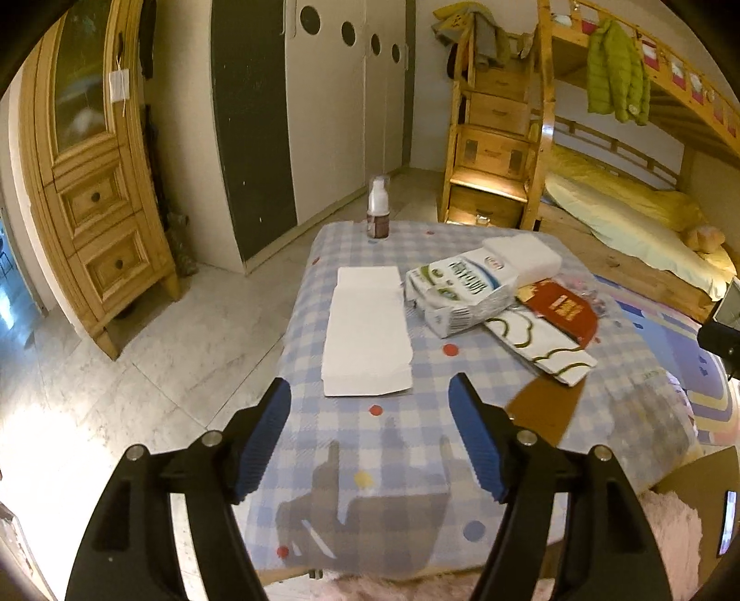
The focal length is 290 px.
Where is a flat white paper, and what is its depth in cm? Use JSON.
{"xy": [366, 331], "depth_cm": 26.7}
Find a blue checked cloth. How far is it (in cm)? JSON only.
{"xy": [393, 463], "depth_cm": 17.2}
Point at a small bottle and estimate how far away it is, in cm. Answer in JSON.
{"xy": [378, 208], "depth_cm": 38.0}
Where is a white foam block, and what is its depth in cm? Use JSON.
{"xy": [527, 254], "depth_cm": 29.7}
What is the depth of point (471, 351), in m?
0.25
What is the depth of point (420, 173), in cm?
235.9
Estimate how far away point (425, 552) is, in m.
0.12
